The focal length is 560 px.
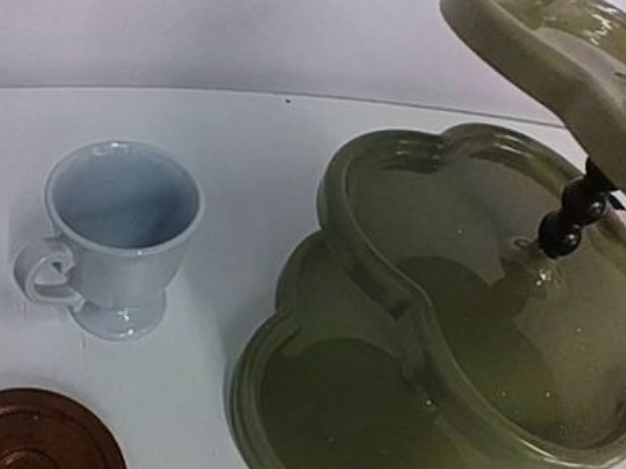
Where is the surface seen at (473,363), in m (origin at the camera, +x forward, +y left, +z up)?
(0.227, -0.069, -0.055)

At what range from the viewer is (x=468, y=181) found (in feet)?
1.068

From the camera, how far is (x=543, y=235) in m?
0.270

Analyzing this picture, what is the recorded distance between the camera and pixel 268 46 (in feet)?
1.824

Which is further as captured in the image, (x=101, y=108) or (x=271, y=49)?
(x=271, y=49)

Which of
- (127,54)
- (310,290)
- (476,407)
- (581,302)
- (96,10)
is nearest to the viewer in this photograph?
(476,407)

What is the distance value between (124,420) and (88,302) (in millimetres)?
71

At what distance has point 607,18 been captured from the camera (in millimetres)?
265

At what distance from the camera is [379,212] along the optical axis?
27.7cm

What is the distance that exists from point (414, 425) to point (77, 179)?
0.260 m

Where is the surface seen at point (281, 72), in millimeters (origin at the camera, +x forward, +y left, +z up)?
(587, 33, 177)

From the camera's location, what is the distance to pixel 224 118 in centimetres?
52.2

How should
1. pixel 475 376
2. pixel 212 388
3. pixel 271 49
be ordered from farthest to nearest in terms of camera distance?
pixel 271 49, pixel 212 388, pixel 475 376

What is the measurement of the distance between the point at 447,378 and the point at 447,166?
159mm

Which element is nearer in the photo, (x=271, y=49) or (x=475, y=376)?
(x=475, y=376)

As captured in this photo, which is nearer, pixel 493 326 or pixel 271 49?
pixel 493 326

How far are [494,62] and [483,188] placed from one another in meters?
0.158

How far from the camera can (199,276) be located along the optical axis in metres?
0.382

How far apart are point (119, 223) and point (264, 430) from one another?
0.152 meters

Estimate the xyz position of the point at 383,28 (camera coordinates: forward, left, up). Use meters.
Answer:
(0.585, -0.080, 0.229)

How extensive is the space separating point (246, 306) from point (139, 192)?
0.111m

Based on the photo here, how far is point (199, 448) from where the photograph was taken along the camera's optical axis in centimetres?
29.5

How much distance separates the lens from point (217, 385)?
12.91 inches
